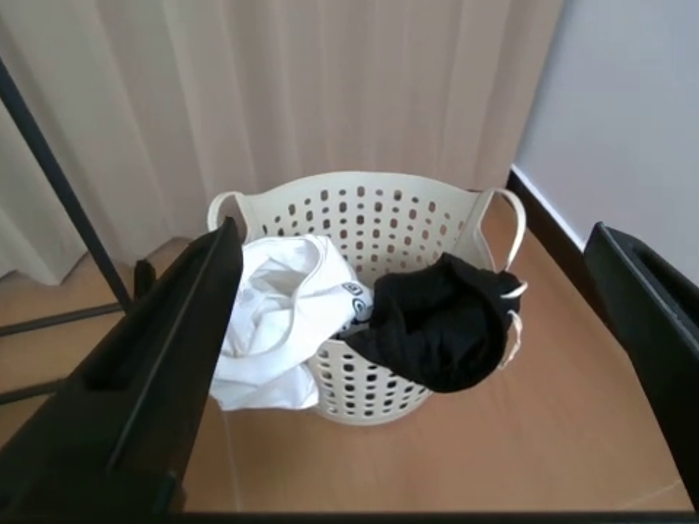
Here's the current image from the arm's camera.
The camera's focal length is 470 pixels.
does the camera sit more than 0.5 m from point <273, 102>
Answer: yep
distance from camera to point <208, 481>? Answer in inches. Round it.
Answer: It's roughly 32 in from the lens.
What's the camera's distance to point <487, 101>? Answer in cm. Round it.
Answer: Roughly 109 cm.
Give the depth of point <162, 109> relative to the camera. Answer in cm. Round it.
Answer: I'd say 90 cm.
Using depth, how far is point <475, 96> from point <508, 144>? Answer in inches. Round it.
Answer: ~7 in
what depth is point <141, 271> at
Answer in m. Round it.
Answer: The camera is 1.10 m from point <141, 271>.
